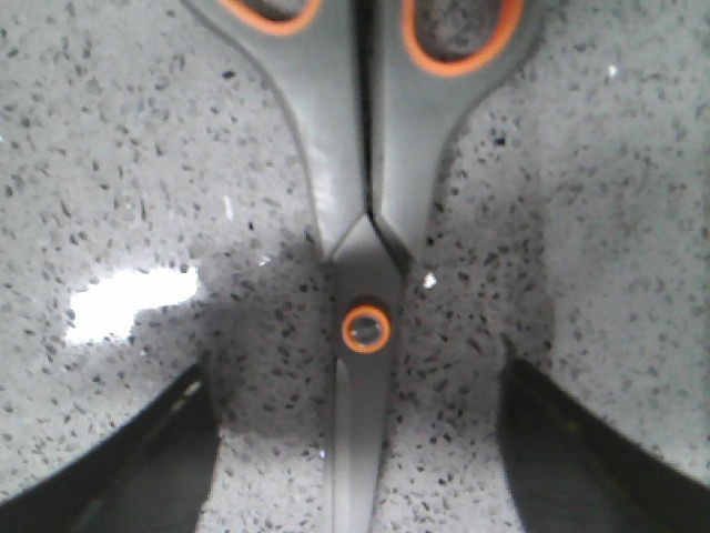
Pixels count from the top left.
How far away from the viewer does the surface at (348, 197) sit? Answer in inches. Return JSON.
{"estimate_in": 4.4}

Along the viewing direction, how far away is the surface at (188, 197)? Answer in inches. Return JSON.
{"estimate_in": 4.7}

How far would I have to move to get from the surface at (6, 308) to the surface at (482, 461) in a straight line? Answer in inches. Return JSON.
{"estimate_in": 4.6}

